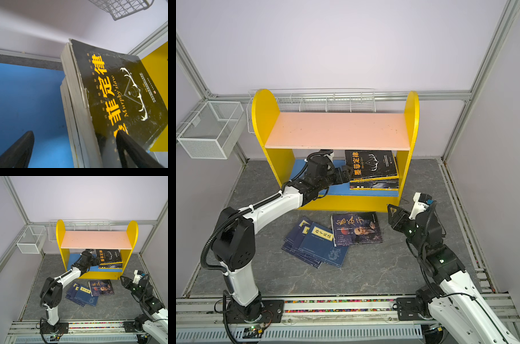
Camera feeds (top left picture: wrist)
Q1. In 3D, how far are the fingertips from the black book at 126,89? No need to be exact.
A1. approx 11 cm

